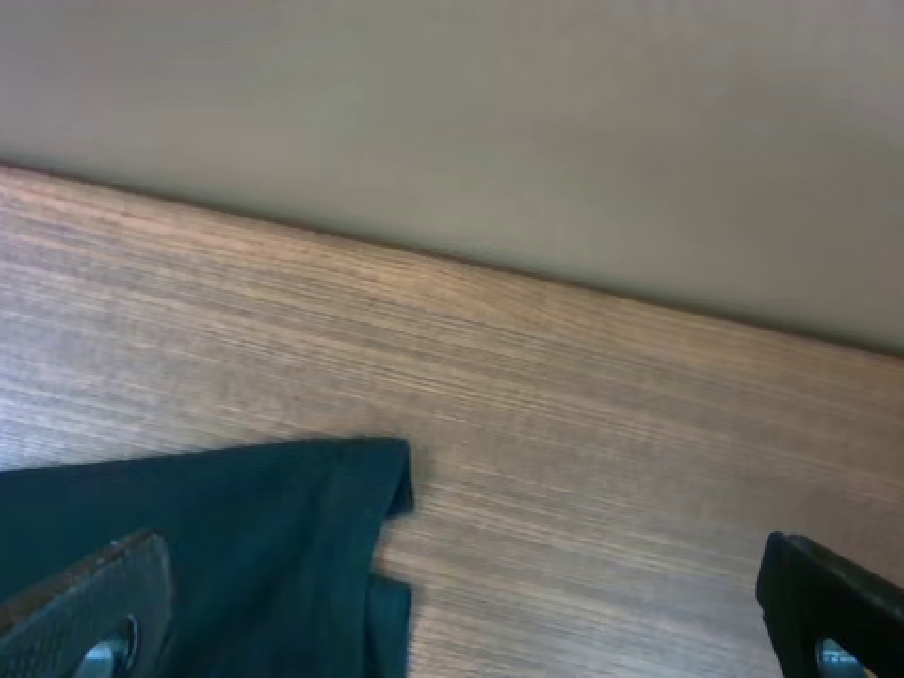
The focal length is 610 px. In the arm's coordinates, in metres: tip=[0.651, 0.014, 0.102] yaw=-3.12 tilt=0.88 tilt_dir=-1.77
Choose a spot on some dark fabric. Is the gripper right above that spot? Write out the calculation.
Dark fabric: pixel (266, 511)
Where the gripper would land: (395, 584)
Error right in the image ≈ -0.041 m
Error up in the image ≈ 0.021 m
Image right, in the arm's axes = (cos(yaw), sin(yaw)) = (cos(-3.12), sin(-3.12)) = (-1.000, -0.022)
Image up, in the arm's axes = (-sin(yaw), cos(yaw)) = (0.022, -1.000)
Move = error right × image right + error up × image up = -0.041 × (-1.000, -0.022) + 0.021 × (0.022, -1.000) = (0.041, -0.020) m
Goal = tip + move = (0.651, 0.014) + (0.041, -0.020) = (0.692, -0.006) m
Length of the move = √(0.041² + (-0.020)²) = 0.046 m
Lined up (within 0.02 m)? 0.046 ≥ 0.02, so no
